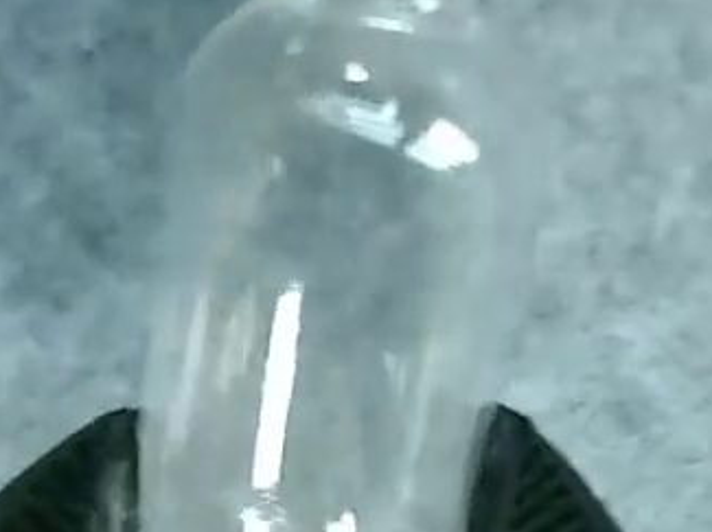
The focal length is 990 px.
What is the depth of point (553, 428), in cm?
14.7
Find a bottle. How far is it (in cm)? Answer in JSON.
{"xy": [353, 180], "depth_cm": 12.4}
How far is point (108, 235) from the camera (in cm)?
13.3
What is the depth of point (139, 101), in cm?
12.7
